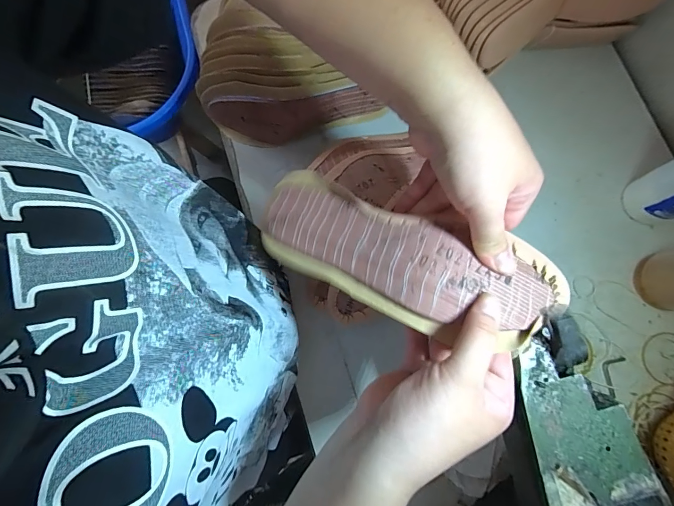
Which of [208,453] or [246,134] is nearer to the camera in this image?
[208,453]

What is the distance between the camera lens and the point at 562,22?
1.415 ft

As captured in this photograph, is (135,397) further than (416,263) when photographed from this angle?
No

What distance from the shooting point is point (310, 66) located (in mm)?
410

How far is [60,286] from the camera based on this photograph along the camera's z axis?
0.545 feet

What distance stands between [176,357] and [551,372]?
0.773 ft

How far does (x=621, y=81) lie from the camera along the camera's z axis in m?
0.475

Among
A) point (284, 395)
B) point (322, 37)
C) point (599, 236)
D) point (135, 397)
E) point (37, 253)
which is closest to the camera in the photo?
point (37, 253)

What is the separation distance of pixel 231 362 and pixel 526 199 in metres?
0.227

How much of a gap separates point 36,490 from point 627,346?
512 millimetres

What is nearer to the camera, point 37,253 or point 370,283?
point 37,253

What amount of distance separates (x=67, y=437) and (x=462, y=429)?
0.190 meters

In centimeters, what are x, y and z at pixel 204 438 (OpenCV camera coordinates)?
(-7.5, 10.4, 21.1)

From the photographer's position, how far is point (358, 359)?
0.432 metres

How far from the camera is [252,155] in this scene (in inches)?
19.38

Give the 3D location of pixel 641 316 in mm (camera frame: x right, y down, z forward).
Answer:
(339, 71, 418)

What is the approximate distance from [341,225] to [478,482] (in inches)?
12.29

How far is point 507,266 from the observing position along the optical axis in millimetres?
248

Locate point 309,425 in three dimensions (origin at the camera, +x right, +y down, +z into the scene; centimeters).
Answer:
(-3.0, 19.2, 42.0)

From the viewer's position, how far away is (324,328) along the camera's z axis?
442 mm

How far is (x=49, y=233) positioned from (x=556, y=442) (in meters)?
0.305

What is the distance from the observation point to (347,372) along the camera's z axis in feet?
1.411

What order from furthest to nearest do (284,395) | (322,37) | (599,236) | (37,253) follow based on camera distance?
(599,236)
(284,395)
(322,37)
(37,253)
